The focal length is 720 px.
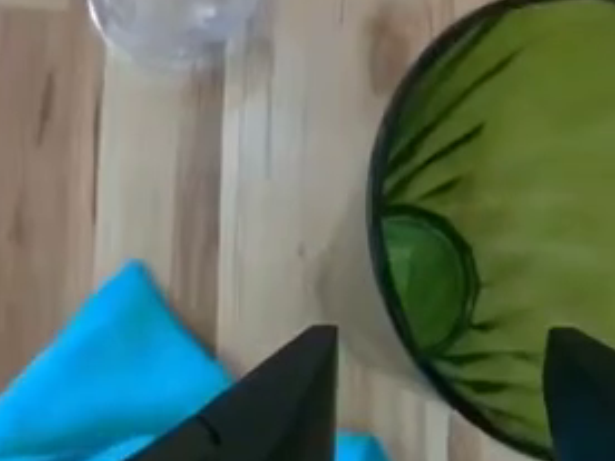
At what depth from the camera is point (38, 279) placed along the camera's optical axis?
27.1 centimetres

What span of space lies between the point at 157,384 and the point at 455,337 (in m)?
0.113

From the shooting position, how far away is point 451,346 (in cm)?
27.8

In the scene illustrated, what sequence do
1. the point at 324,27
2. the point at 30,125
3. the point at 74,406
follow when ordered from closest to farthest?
the point at 74,406 → the point at 30,125 → the point at 324,27

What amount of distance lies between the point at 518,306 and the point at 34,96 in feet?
0.653

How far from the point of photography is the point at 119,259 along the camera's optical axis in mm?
276

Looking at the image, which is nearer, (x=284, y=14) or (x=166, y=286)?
(x=166, y=286)

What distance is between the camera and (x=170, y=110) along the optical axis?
0.287 m

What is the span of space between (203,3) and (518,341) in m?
0.183

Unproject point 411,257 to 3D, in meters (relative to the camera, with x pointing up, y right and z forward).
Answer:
(-0.011, 0.041, 0.283)

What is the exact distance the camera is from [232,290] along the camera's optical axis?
28.0cm

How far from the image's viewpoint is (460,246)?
28.3 cm

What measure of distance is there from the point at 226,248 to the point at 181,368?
4.8 cm

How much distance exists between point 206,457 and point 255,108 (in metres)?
0.235

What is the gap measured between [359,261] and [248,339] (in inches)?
2.08

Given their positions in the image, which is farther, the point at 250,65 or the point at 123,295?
the point at 250,65

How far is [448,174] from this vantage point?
0.275m

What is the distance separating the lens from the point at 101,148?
0.281m

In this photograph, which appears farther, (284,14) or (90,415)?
(284,14)

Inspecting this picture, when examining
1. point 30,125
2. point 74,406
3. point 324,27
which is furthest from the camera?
point 324,27

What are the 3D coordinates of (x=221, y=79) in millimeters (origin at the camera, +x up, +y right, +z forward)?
(60, -33, 292)

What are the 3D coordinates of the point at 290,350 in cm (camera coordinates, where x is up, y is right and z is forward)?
(-1.6, -0.2, 9.7)

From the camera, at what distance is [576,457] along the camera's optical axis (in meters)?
0.089
